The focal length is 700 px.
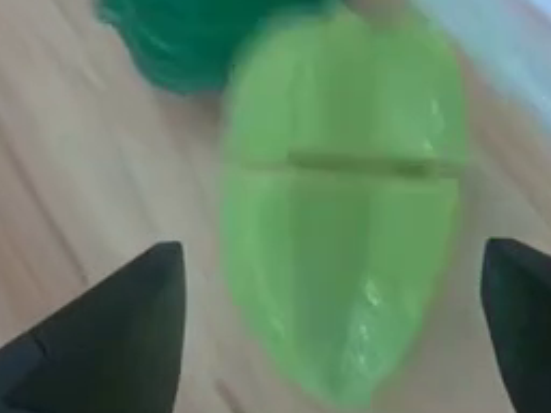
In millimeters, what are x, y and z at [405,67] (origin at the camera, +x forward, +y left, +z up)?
(136, -26, 27)

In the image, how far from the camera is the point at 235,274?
14.3cm

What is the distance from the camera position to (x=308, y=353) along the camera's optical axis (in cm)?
13.6

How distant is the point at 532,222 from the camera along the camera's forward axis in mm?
154

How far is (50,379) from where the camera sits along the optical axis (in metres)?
0.065

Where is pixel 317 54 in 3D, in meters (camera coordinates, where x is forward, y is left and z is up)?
(0.138, -0.008, 0.030)

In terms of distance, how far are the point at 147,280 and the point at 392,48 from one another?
7.4cm

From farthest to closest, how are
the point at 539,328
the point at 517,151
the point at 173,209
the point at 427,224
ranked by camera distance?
the point at 173,209 → the point at 517,151 → the point at 427,224 → the point at 539,328

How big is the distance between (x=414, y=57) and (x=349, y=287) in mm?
47

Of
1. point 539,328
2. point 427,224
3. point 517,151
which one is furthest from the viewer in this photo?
point 517,151

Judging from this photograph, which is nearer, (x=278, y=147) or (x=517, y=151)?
(x=278, y=147)

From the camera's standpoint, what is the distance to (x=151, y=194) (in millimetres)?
181

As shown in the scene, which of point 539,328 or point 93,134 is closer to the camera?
point 539,328

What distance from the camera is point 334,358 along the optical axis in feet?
0.447

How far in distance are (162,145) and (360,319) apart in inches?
2.94

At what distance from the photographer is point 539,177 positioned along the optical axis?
15.5cm

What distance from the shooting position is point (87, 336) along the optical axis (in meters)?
0.074

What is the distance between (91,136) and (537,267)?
0.129m

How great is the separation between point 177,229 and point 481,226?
73 mm

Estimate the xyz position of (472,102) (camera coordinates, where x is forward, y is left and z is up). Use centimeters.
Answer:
(16.1, -4.6, 2.4)

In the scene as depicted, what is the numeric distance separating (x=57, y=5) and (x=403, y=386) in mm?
139

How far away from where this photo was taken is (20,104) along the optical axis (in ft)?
0.642

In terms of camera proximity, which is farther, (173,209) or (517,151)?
(173,209)
